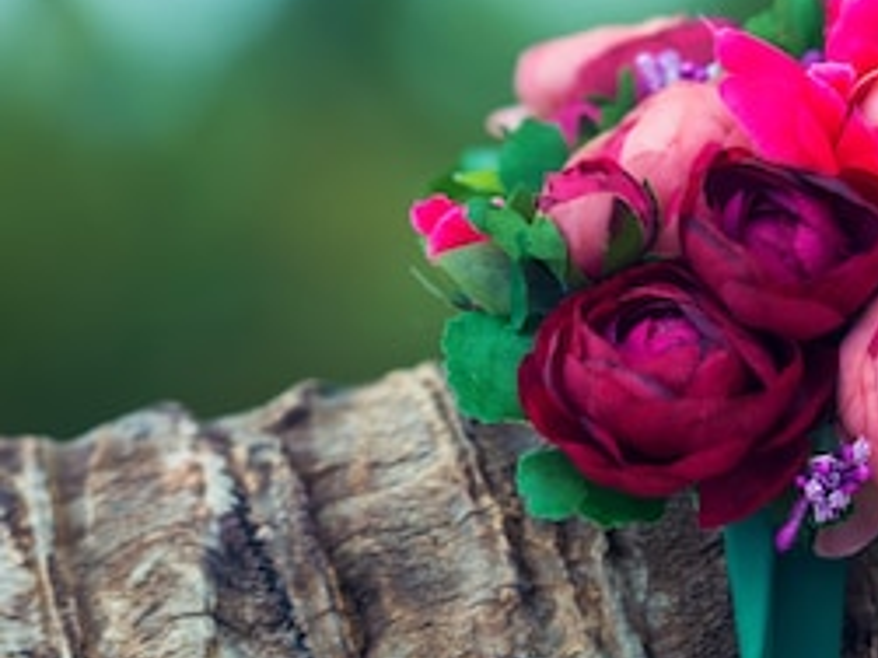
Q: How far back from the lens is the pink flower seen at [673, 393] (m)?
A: 0.686m.
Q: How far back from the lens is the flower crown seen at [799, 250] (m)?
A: 0.691m.
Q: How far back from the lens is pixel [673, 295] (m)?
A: 0.690m.
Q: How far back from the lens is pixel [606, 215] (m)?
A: 0.697m.
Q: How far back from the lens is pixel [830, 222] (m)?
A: 0.695m.
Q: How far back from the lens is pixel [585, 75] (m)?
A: 0.790m.
